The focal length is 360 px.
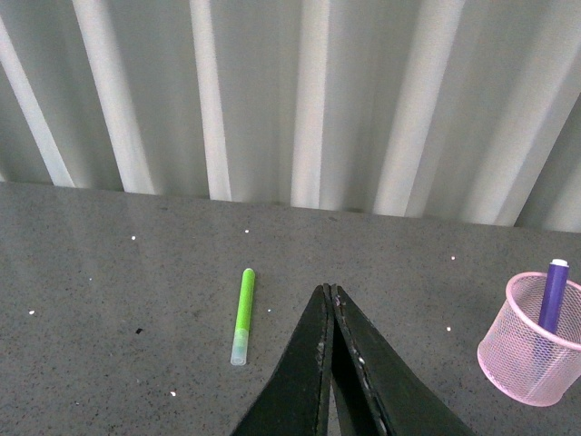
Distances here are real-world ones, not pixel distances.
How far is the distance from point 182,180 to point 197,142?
0.095 m

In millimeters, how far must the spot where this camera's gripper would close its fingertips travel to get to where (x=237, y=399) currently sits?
288

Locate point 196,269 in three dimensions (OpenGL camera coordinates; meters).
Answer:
(-0.127, -0.063, -0.493)

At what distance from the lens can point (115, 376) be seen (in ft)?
1.166

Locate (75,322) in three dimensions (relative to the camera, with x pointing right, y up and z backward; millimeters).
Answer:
(-244, -112, -409)

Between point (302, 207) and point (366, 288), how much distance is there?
0.215 m

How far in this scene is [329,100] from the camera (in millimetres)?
515

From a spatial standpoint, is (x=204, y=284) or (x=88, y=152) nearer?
(x=204, y=284)

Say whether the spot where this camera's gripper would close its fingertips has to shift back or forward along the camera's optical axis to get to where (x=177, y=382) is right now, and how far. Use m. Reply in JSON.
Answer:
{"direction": "forward", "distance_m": 0.251}

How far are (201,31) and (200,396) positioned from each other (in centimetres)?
44.2

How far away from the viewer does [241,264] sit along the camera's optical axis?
0.506 metres

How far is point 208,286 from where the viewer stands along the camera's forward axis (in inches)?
18.38

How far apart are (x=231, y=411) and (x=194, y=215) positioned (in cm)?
34.8

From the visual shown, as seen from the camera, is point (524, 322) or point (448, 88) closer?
point (524, 322)

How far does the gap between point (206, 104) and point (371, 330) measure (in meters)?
0.528

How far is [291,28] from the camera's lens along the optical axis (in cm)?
49.6

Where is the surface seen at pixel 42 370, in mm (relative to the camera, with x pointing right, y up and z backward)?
(-247, -146, -357)

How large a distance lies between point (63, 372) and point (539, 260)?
0.644 metres

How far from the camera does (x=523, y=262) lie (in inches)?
21.30

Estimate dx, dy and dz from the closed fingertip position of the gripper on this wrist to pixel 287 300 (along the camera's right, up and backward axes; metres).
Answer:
(-0.012, -0.075, -0.351)

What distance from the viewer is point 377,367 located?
6.8cm

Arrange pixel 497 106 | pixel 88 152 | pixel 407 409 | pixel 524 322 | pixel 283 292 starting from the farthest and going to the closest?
pixel 88 152, pixel 497 106, pixel 283 292, pixel 524 322, pixel 407 409

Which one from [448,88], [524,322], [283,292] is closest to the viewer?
[524,322]

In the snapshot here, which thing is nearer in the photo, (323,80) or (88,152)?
(323,80)

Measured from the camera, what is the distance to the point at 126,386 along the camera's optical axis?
13.66 inches

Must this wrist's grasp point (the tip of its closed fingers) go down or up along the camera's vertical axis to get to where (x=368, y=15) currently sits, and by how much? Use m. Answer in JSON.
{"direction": "up", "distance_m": 0.290}

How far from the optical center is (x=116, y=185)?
2.304 ft
